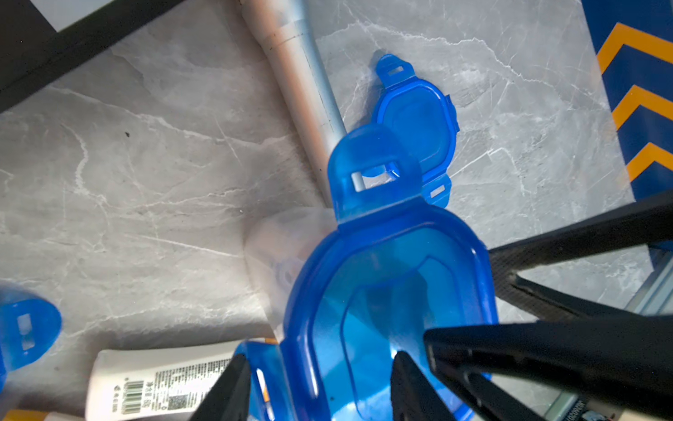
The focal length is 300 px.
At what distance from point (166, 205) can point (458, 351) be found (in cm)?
18.9

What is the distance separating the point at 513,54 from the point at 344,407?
371mm

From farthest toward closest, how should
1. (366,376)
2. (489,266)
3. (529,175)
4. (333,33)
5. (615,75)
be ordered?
(615,75), (529,175), (333,33), (489,266), (366,376)

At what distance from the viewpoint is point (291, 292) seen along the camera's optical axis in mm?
91

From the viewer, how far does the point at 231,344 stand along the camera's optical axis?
0.21m

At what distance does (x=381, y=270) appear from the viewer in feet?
0.32

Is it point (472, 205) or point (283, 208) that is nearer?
point (283, 208)

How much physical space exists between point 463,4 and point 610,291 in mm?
401

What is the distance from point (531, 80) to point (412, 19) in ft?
0.55

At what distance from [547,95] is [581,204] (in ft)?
0.45

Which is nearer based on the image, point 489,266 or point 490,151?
point 489,266

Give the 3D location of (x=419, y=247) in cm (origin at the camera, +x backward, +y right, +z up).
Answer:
(-10.3, 2.7, -1.1)

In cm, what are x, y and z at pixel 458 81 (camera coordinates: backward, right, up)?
(-30.1, 11.9, 12.0)

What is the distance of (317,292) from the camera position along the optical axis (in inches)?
3.54

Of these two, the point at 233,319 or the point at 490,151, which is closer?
the point at 233,319

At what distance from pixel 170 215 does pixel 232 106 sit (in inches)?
3.25

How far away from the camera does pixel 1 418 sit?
0.558 ft

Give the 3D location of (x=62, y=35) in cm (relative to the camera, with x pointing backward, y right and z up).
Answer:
(-14.3, -13.8, 8.3)

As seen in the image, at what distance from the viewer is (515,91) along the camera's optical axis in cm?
33.6

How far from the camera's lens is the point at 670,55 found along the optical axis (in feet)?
1.30

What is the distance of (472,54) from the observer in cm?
30.8

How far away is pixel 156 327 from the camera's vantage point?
0.661 feet

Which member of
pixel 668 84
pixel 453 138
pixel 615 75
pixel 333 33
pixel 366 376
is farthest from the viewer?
pixel 615 75
